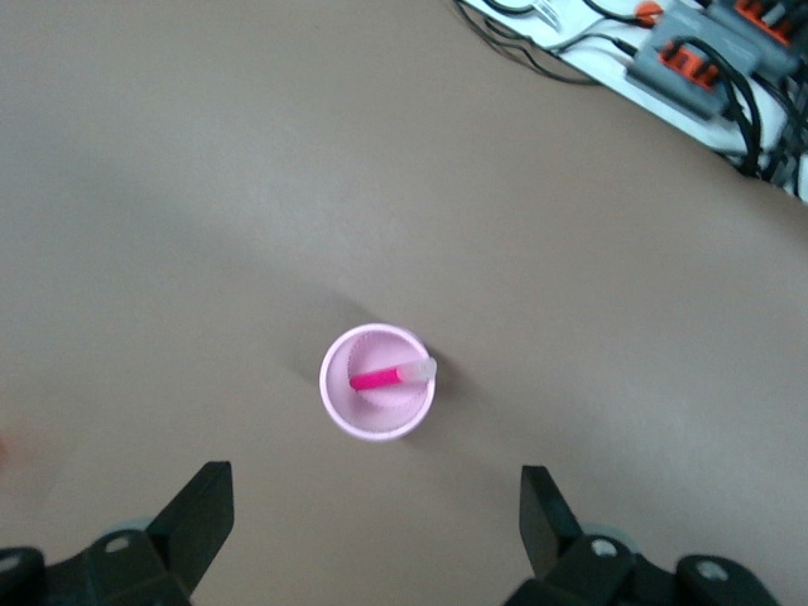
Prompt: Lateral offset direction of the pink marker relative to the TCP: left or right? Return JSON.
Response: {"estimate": "right"}

